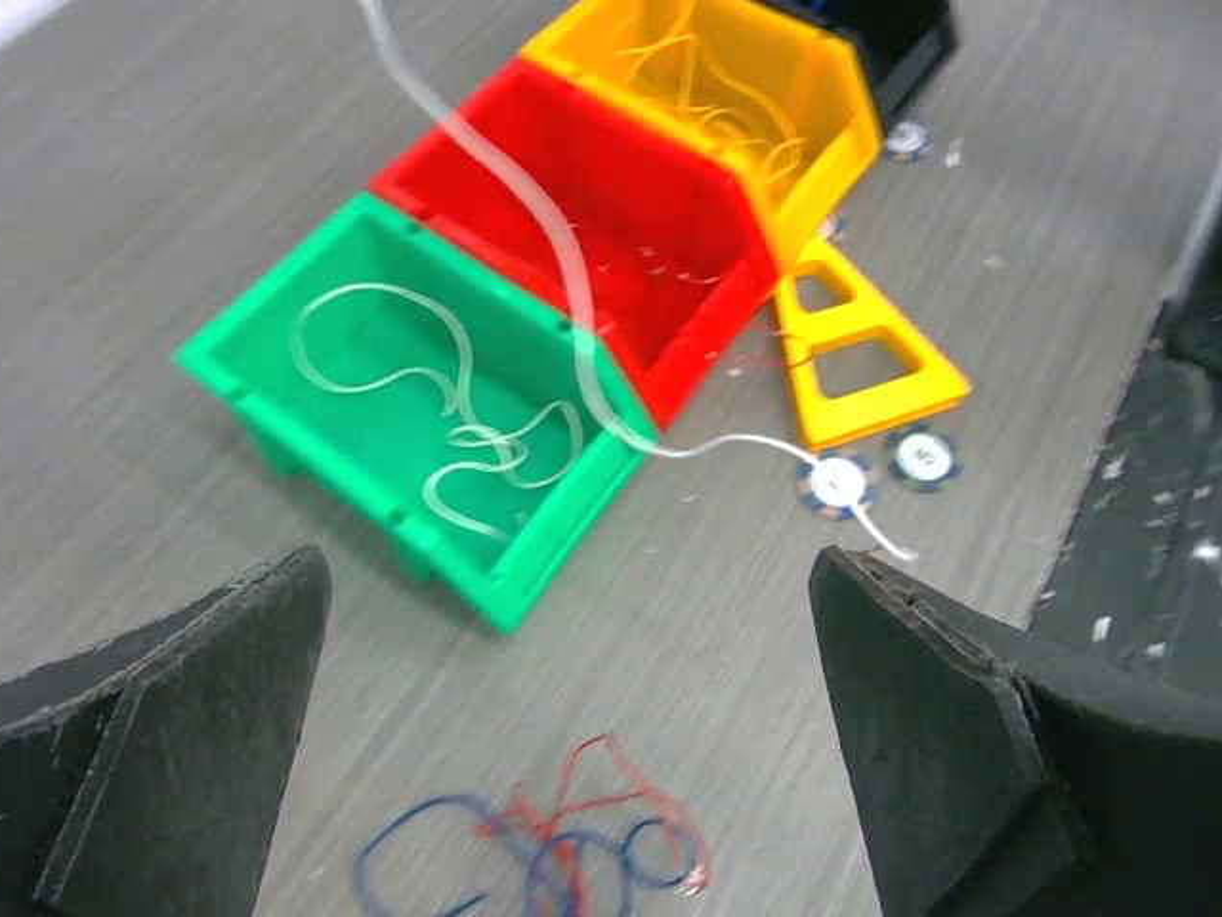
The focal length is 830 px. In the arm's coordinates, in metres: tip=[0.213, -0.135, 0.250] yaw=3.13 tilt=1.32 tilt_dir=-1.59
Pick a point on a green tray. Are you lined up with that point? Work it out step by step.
Green tray: at (361, 488)
Going straight down, the gripper lands at: (563, 735)
Error right in the image ≈ -0.082 m
Error up in the image ≈ 0.083 m
Image right, in the arm's axes = (cos(yaw), sin(yaw)) = (cos(3.13), sin(3.13)) = (-1.000, 0.012)
Image up, in the arm's axes = (-sin(yaw), cos(yaw)) = (-0.012, -1.000)
Move = error right · image right + error up · image up = -0.082 · (-1.000, 0.012) + 0.083 · (-0.012, -1.000) = (0.081, -0.084) m
Target = tip + move = (0.213, -0.135) + (0.081, -0.084) = (0.294, -0.219) m
Distance to move = √(0.081² + (-0.084)²) = 0.117 m
Lined up (within 0.02 m)? 0.117 ≥ 0.02, so no
